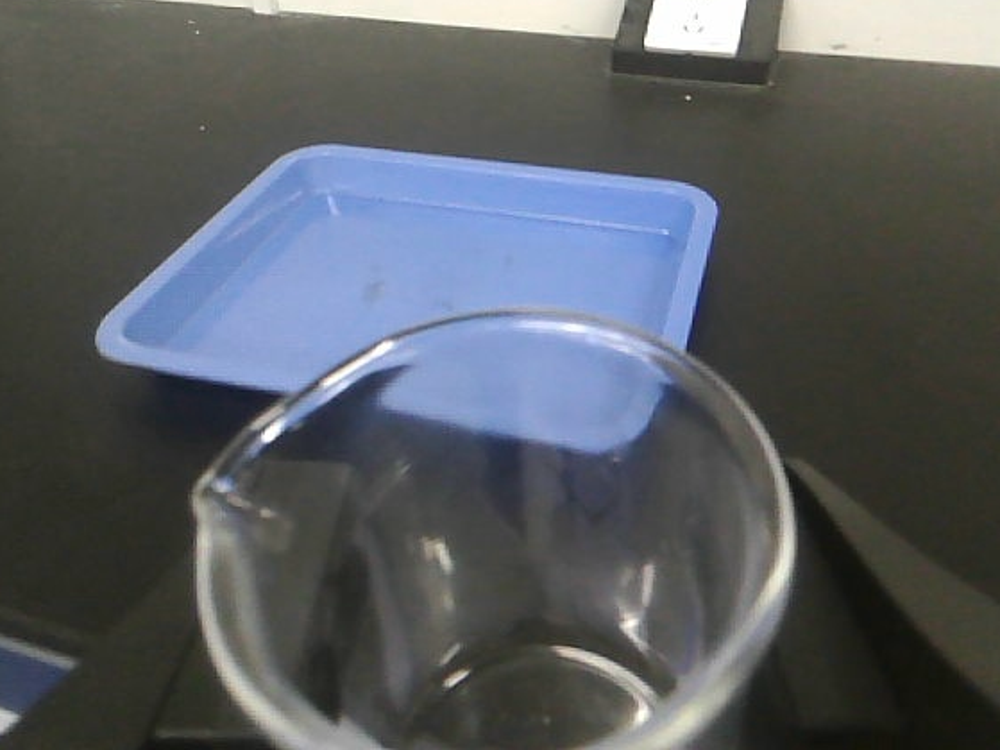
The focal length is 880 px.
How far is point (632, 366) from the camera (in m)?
0.113
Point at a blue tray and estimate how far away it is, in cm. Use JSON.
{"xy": [351, 247], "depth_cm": 61.3}
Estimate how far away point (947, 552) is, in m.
0.398
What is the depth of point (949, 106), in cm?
76.5
